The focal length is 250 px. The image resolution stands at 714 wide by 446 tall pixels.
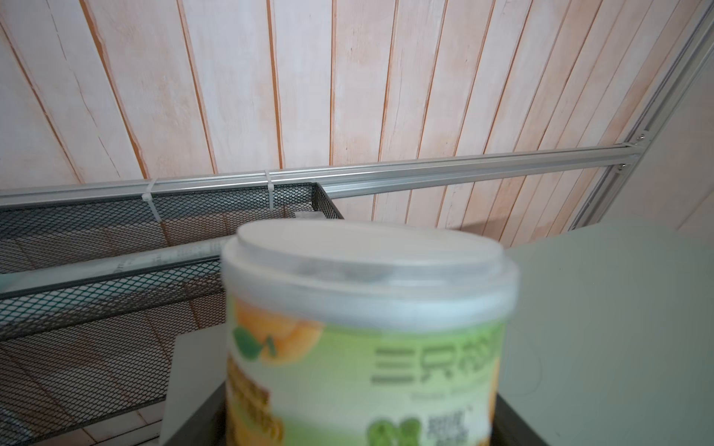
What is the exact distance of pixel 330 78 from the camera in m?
0.29

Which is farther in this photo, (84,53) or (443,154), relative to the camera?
(443,154)

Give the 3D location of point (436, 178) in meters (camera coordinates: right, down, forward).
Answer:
(0.131, -0.071, 0.376)

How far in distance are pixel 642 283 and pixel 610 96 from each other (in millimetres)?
450

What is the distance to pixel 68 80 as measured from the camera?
0.677ft

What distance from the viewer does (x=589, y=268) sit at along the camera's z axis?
23.7 cm

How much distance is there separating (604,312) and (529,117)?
0.36 metres

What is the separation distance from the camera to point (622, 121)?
52.9 centimetres

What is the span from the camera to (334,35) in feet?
0.89

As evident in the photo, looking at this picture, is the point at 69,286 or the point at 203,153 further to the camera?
the point at 203,153

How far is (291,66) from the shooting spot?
267 mm

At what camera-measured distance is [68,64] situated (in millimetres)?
202

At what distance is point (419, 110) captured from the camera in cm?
35.3

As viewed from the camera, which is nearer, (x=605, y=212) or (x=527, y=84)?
(x=527, y=84)

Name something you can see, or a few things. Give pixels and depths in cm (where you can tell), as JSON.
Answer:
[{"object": "counter", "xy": [598, 309], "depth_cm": 19.7}, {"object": "green can", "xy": [366, 339]}]

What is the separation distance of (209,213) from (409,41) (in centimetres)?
29.8

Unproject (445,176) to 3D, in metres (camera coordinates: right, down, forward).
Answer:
(0.147, -0.076, 0.383)

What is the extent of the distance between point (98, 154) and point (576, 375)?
41.4 cm
